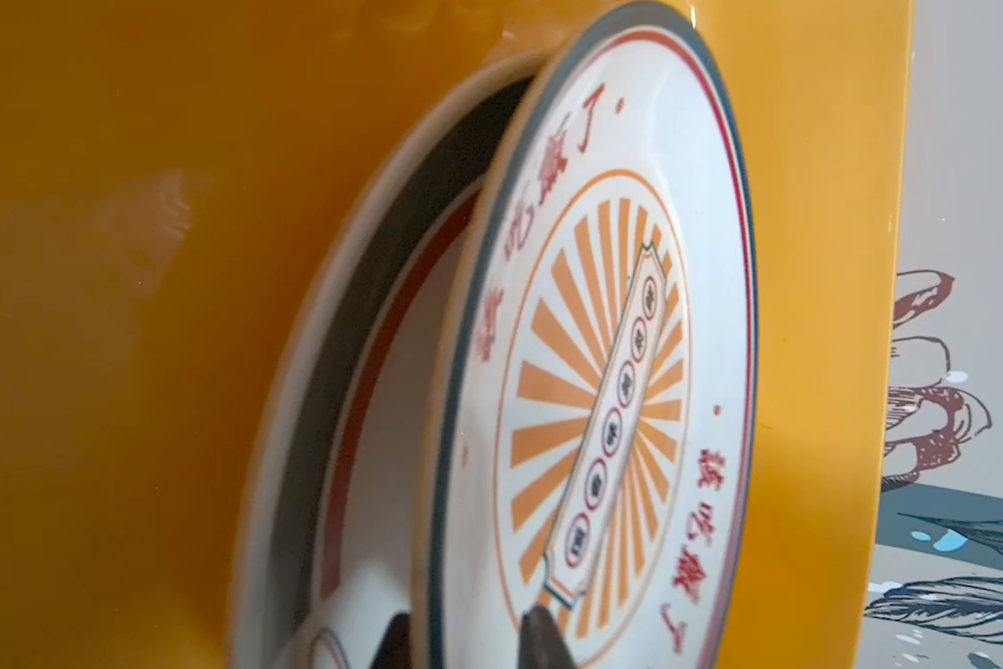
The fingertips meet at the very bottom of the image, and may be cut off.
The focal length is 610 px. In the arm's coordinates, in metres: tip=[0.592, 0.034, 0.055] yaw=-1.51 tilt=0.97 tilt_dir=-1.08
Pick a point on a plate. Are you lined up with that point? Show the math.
Plate: pixel (589, 440)
Going straight down, the gripper lands at: (464, 640)
Error right in the image ≈ 0.051 m
Error up in the image ≈ 0.015 m
Image right, in the arm's axes = (cos(yaw), sin(yaw)) = (cos(-1.51), sin(-1.51)) = (0.061, -0.998)
Image up, in the arm's axes = (-sin(yaw), cos(yaw)) = (0.998, 0.061)
Move = error right * image right + error up * image up = 0.051 * (0.061, -0.998) + 0.015 * (0.998, 0.061) = (0.018, -0.050) m
Target = tip + move = (0.592, 0.034) + (0.018, -0.050) = (0.610, -0.016) m
Length of the move = sqrt(0.018^2 + (-0.050)^2) = 0.053 m
Lined up (within 0.02 m)? 0.053 >= 0.02, so no
